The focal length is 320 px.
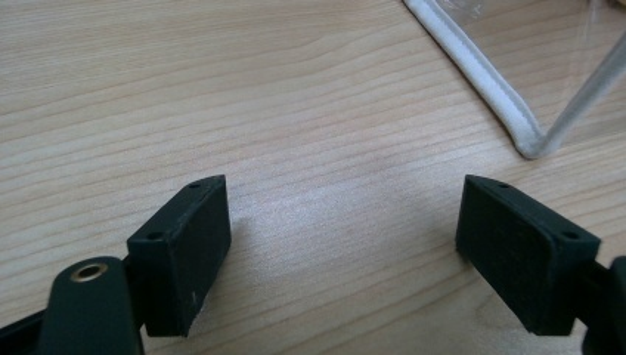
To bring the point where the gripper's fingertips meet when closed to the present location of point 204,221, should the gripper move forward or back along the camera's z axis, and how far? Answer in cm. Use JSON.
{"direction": "back", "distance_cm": 3.0}

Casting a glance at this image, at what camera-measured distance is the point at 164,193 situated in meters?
0.14

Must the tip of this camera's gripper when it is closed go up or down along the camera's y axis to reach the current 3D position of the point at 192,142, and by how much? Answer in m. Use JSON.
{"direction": "up", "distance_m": 0.024}

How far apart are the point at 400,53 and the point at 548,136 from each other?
0.09 meters

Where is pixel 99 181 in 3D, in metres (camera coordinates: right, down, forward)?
(-0.096, 0.002, 0.143)

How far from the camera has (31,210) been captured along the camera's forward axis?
0.445ft

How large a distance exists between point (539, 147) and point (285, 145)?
0.12 m

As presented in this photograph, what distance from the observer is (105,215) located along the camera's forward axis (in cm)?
13.6

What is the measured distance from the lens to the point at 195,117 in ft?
0.54

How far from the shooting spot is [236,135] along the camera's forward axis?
0.522 feet

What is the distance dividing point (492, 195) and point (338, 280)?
66 millimetres

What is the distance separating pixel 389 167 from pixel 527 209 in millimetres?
79

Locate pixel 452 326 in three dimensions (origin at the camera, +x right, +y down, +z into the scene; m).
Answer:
(0.052, 0.055, 0.119)

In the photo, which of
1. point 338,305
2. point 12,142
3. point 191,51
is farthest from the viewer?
point 191,51

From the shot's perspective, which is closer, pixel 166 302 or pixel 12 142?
pixel 166 302

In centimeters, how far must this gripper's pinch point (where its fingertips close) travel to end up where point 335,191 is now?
3.3

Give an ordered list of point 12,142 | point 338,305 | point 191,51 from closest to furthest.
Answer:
point 338,305 < point 12,142 < point 191,51

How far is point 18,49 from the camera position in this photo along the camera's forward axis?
0.18m

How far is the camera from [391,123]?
169mm

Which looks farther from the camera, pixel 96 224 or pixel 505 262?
pixel 96 224

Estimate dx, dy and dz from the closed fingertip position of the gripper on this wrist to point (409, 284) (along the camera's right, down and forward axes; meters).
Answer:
(0.029, 0.035, 0.014)

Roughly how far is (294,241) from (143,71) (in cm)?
12.8

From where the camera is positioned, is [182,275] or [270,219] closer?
[182,275]

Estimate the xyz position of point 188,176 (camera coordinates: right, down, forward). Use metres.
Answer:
(-0.057, 0.000, 0.146)

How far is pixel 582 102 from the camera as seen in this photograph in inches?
5.17

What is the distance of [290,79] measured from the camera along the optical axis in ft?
0.59

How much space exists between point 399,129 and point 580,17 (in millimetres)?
167
